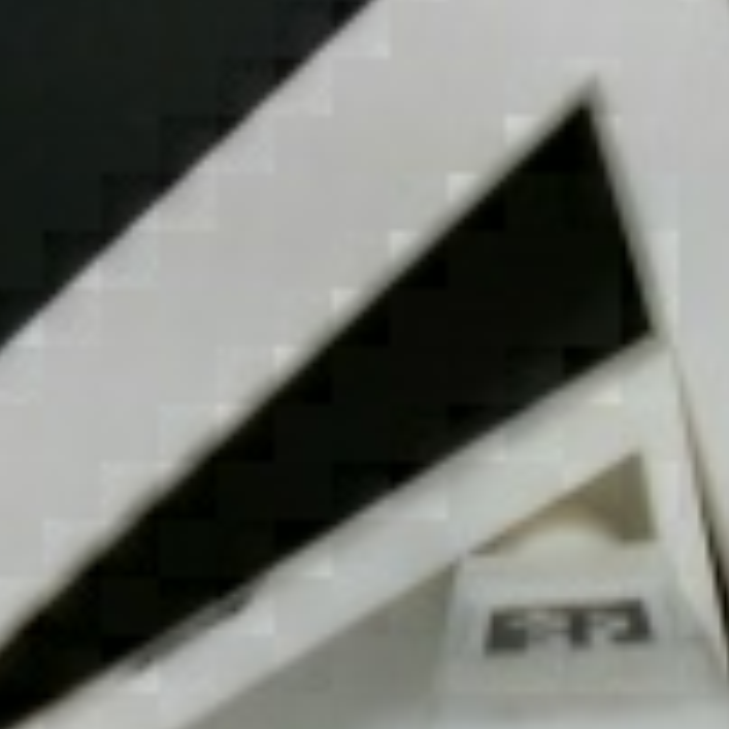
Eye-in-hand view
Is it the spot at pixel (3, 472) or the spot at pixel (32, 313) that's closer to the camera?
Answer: The spot at pixel (3, 472)
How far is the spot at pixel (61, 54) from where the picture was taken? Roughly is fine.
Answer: 21cm
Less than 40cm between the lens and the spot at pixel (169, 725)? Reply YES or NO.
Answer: YES
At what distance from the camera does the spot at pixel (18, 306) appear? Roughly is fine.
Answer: 21cm
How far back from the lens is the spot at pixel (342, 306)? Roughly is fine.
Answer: 17cm
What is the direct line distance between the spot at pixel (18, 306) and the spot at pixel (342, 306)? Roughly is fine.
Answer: 7cm
